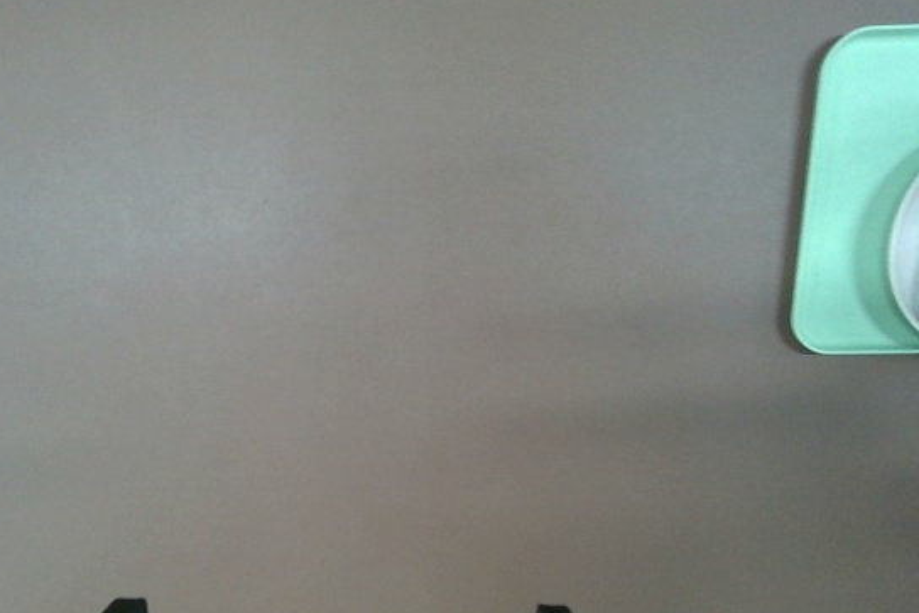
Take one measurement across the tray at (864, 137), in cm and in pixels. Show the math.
Physical size ≈ 26.7 cm
Opposite edges: (854, 31), (854, 353)
Size in the image = 353 − 31 = 322 px
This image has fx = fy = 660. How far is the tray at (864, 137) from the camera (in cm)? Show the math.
Distance = focal length × physical size / size in the image = 660 × 26.7 / 322 = 54.7 cm
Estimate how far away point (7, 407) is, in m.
0.626
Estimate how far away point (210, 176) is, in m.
0.575
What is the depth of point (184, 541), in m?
0.649
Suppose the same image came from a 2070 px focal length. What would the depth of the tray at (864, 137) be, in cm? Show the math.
Distance = focal length × physical size / size in the image = 2070 × 26.7 / 322 = 171.6 cm
